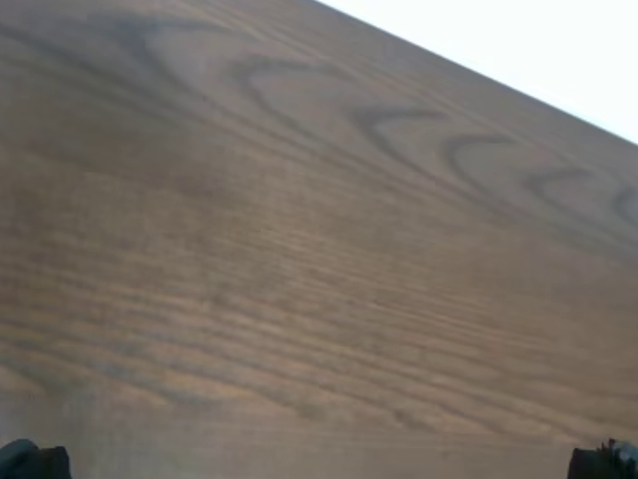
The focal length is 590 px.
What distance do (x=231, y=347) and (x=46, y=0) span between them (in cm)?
26.4

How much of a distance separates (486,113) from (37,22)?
1.319 feet

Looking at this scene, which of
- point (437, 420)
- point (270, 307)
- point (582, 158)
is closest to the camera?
point (270, 307)

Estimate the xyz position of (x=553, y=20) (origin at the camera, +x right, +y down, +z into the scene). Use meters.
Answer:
(0.210, -0.194, 0.531)

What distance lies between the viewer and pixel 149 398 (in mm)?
358

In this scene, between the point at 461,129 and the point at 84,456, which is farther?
the point at 461,129

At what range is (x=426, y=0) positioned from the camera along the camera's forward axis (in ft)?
1.695

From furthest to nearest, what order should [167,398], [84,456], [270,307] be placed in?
[270,307], [167,398], [84,456]

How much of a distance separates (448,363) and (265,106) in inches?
9.92

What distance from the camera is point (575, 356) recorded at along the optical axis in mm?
549

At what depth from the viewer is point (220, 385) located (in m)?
0.381

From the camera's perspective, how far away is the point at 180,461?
0.355 meters

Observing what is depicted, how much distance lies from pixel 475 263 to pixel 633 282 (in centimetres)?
22.6

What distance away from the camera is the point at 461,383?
475 mm

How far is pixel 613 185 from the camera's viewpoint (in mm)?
657

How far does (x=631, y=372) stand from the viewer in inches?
22.85

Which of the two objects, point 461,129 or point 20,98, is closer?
point 20,98

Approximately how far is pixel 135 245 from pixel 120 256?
1.2 centimetres

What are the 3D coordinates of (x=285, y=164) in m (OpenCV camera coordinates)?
(-0.025, -0.057, 0.456)

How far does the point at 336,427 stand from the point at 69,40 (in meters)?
0.322

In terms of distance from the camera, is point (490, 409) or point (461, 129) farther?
point (461, 129)

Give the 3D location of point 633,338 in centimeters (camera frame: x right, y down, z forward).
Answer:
(32.5, 10.2, 59.8)

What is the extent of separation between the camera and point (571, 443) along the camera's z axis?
513 mm
